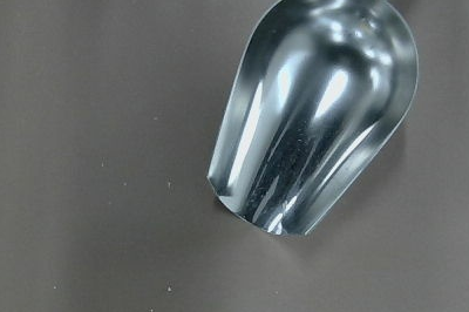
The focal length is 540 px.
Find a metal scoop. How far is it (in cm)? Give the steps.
Position in the image: (323, 90)
Opposite edges: (257, 24), (416, 78)
Apparent span = √((416 − 257)² + (78 − 24)²) = 168 px
Physical span ≈ 9.2 cm
Depth = focal length × physical span ÷ apparent span = 540 × 9.2 ÷ 168 = 29.6 cm
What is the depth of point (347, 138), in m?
0.309
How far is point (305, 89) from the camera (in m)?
0.313
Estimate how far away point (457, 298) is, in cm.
31.9
